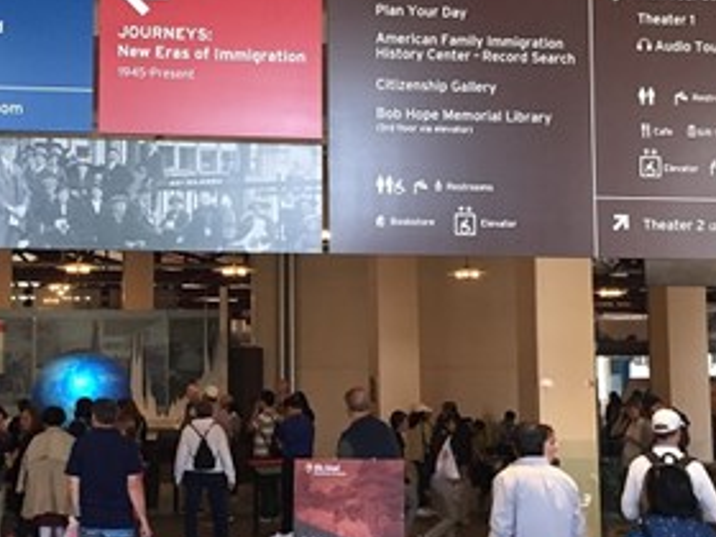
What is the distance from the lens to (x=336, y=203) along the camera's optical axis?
432 centimetres

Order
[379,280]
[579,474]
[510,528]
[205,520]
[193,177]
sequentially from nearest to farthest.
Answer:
[193,177] < [510,528] < [579,474] < [205,520] < [379,280]

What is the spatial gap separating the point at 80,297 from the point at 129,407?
15.7 m

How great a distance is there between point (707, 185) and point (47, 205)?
225 centimetres

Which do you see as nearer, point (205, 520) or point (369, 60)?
point (369, 60)

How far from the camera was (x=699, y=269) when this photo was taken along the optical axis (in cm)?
1262

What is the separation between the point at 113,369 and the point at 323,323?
10.2 ft

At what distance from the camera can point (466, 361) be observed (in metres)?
19.6

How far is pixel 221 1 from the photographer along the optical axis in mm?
4315

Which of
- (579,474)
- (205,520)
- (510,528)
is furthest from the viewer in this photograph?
(205,520)

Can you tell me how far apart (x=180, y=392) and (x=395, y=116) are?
48.2 ft

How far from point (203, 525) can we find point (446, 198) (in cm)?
1037

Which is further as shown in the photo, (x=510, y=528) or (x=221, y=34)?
(x=510, y=528)

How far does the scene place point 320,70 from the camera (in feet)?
14.4

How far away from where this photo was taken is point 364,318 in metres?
19.1

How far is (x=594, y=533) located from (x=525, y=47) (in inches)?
279

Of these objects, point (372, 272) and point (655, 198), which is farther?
point (372, 272)

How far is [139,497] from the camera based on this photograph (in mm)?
7170

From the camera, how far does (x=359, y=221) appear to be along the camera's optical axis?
4.34m

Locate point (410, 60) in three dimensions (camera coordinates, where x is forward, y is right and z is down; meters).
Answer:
(4.46, 0.18, -0.71)

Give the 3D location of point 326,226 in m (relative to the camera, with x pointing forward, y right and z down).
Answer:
(4.36, -0.11, -0.14)

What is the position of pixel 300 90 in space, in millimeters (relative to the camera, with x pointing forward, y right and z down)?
(4353, -193, -596)

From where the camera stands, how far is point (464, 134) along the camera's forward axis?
4457 millimetres
